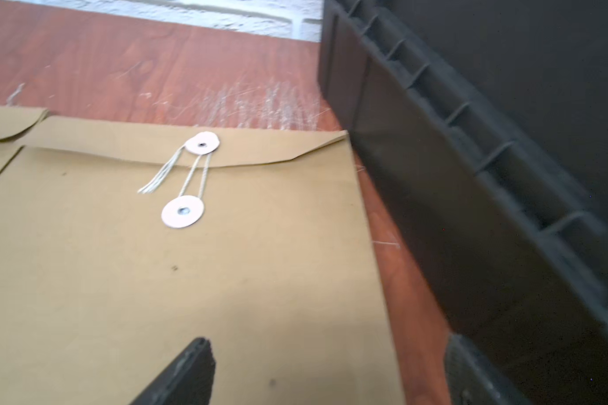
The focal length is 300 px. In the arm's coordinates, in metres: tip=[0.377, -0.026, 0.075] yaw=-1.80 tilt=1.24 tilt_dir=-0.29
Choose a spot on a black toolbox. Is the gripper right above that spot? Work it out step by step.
Black toolbox: at (563, 110)
Spot straight below the gripper: (311, 394)
Offset right in the picture: about 0.068 m
Offset up in the picture: about 0.057 m
Picture right, in the arm's axes = (cos(yaw), sin(yaw)) = (cos(-1.80), sin(-1.80)) = (-0.227, -0.974)
Picture up, in the arm's axes = (-sin(yaw), cos(yaw)) = (0.974, -0.227)
Move = offset right * picture right + offset up * picture up = 0.068 * (-0.227, -0.974) + 0.057 * (0.974, -0.227) = (0.040, -0.079) m
Goal = tip + move = (0.377, -0.026) + (0.040, -0.079) = (0.417, -0.105) m
Distance to move = sqrt(0.040^2 + (-0.079)^2) = 0.089 m
Lined up (within 0.02 m)? 0.089 >= 0.02, so no
